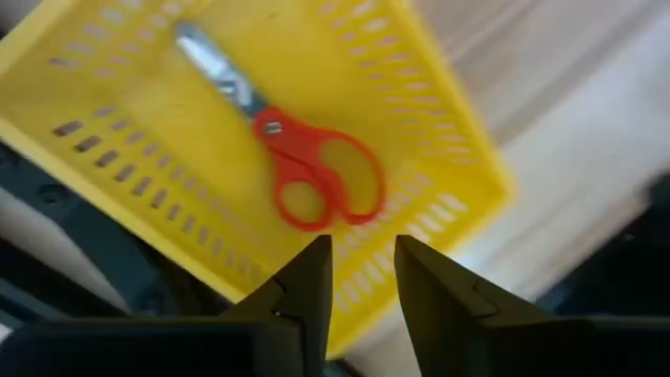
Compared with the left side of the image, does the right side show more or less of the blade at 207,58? less
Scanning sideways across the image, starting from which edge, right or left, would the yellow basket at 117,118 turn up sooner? left
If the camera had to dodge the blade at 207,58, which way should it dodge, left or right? right
